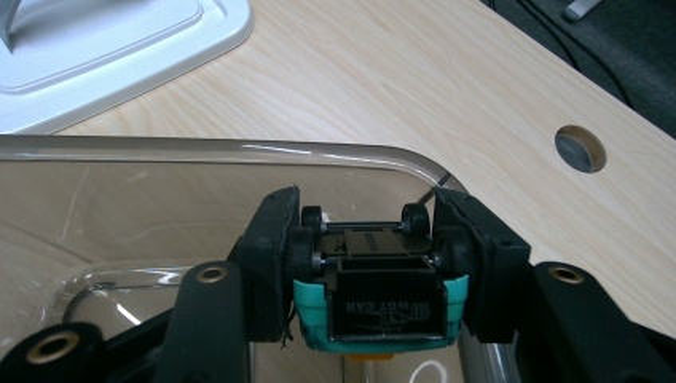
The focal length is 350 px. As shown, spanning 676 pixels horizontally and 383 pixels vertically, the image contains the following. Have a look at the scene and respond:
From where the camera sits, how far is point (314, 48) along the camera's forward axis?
0.316m

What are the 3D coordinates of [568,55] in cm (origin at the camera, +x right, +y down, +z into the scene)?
(87.8, -51.7, 130.7)

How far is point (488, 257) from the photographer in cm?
7.3

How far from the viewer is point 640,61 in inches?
53.28

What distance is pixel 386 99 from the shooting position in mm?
304

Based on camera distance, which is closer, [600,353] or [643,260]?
[600,353]

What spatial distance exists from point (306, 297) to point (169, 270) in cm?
18.8

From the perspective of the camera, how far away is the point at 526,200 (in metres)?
0.284

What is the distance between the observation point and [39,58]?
0.900 feet

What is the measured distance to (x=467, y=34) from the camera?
350 millimetres

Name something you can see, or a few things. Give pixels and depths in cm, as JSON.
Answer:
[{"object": "small teal toy car", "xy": [380, 308], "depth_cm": 7.0}]

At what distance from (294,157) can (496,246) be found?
0.078m

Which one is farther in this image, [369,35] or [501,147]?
[369,35]

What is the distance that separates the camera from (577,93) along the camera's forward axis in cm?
33.9

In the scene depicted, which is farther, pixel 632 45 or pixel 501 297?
pixel 632 45

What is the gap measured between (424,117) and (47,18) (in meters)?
0.331

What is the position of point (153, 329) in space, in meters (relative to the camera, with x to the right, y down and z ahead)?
(-0.034, 0.026, 0.065)

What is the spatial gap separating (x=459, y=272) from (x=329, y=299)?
29mm
